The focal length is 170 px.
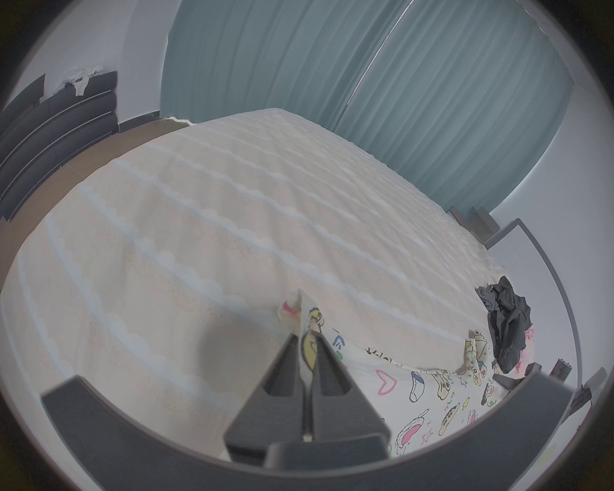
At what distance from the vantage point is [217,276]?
14.9 cm

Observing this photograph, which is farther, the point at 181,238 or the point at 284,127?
the point at 284,127

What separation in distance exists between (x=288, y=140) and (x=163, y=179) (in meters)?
0.37

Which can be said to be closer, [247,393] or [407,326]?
[247,393]

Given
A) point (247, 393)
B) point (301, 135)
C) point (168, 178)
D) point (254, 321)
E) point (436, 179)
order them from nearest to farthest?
point (247, 393) → point (254, 321) → point (168, 178) → point (301, 135) → point (436, 179)

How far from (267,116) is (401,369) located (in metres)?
0.82

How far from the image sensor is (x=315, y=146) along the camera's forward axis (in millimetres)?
494

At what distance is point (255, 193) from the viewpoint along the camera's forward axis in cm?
24.2

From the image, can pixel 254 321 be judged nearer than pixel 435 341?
Yes

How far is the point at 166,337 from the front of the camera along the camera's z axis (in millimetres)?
98

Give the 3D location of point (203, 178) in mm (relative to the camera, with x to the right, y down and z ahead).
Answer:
(-160, -104, 220)

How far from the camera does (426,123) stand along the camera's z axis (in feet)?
2.71

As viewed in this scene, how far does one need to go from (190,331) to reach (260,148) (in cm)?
37.8

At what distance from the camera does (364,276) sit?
230 mm

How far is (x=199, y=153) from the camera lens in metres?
0.25

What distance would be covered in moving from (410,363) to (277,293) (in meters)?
0.20

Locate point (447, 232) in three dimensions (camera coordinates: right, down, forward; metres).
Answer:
(0.646, -0.061, 0.620)

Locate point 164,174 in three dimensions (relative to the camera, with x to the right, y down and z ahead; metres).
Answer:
(-0.218, -0.109, 0.193)

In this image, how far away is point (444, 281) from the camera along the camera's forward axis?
0.33m

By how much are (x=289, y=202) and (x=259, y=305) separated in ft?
0.56

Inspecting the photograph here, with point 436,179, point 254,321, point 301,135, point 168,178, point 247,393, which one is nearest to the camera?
point 247,393

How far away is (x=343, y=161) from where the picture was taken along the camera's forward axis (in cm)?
51.3

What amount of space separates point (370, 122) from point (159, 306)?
4.440 feet
